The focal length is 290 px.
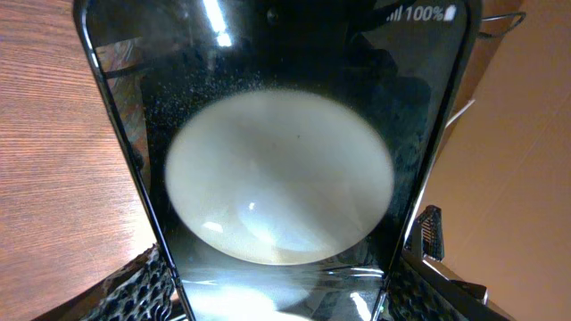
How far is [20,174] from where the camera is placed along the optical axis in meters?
0.216

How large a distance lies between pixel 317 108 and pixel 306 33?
0.016 meters

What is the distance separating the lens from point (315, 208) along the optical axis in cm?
7.9

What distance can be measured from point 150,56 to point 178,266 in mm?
63

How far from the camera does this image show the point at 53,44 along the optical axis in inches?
7.62

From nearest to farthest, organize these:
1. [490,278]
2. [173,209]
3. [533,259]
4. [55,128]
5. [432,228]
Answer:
[173,209], [55,128], [432,228], [533,259], [490,278]

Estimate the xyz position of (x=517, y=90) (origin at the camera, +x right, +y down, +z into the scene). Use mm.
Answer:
(571, -174, 706)

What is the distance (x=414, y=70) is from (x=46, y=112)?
25.0 cm

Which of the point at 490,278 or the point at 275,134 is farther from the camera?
the point at 490,278

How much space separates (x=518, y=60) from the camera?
27.79 inches

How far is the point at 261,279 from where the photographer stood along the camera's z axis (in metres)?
0.095

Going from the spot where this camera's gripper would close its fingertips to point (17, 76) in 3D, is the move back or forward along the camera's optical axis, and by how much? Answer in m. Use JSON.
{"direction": "forward", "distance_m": 0.094}

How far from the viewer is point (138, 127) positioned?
6.8 centimetres

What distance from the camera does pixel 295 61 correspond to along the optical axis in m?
0.063

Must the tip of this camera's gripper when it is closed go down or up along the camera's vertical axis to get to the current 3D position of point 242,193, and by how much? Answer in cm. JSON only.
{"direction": "up", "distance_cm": 2.5}

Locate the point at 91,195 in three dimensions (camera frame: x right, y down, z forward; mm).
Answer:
(-174, 31, 257)

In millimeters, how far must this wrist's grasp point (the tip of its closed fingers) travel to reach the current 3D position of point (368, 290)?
30

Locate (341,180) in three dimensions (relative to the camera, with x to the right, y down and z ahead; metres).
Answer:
(0.014, 0.005, 0.076)

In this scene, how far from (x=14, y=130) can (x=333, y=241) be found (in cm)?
24.0

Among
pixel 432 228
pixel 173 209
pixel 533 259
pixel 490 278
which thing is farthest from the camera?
pixel 490 278

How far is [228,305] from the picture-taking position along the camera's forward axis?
0.337 feet

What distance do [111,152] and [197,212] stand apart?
0.214 m

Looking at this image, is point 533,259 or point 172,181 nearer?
point 172,181

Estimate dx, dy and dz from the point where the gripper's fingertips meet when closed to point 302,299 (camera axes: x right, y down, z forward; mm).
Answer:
(7, 14, 5)

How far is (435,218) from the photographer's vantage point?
1.307 feet

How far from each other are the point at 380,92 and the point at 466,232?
889mm
